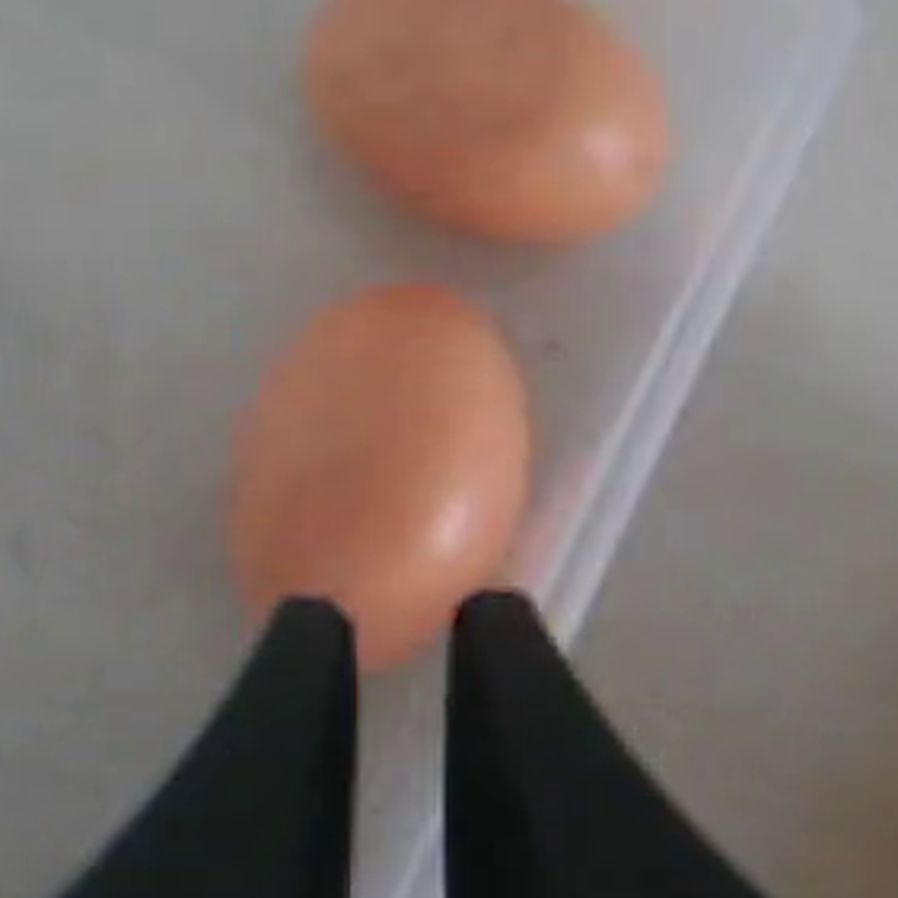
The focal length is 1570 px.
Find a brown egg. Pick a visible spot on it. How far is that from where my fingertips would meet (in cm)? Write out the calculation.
Where the fingertips would meet: at (398, 709), depth: about 12.0 cm
Brown egg: at (485, 100), depth: about 22.1 cm
Forward = object depth - fingertip depth = 22.1 - 12.0 = 10.1 cm
Right of the fingertips: about 1.2 cm
Down from the fingertips: about -5.9 cm
Distance = sqrt(forward^2 + right^2 + down^2) = sqrt(10.1^2 + 1.2^2 + (-5.9)^2) = 11.8 cm
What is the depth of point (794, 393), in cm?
25.6
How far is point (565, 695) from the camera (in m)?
0.100
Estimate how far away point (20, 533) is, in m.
0.243
